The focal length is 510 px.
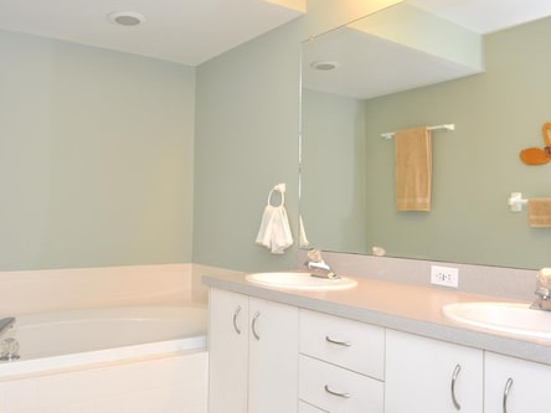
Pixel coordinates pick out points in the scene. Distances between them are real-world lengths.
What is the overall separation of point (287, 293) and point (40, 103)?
212 cm

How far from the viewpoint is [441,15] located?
2.19 metres

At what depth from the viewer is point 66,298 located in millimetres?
3190

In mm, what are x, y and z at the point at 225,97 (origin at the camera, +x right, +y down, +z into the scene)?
(-342, -742, 3446)

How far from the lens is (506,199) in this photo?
1921 mm

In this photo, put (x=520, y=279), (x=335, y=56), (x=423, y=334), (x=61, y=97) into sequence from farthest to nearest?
(x=61, y=97), (x=335, y=56), (x=520, y=279), (x=423, y=334)

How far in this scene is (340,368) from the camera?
5.69 feet

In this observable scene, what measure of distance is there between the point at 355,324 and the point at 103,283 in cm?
216

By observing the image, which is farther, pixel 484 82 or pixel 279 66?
pixel 279 66

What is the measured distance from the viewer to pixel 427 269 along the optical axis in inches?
85.8

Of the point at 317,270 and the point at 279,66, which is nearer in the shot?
the point at 317,270

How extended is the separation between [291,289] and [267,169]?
1.17 meters

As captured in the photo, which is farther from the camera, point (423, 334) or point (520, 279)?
point (520, 279)

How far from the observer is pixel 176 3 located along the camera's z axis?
2.64 metres

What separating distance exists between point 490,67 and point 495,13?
0.69 feet

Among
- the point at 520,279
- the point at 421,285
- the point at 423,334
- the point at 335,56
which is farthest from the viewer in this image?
the point at 335,56

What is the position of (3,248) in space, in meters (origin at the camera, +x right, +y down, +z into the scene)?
(-1.62, 0.25, 2.98)

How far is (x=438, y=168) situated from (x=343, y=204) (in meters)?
0.58

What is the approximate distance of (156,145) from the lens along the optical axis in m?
3.59

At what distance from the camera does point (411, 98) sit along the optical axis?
2297 mm

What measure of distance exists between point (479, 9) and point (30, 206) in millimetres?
2650

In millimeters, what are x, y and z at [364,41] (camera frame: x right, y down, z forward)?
(440, -821, 2543)

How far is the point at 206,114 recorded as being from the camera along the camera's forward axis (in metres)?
3.66
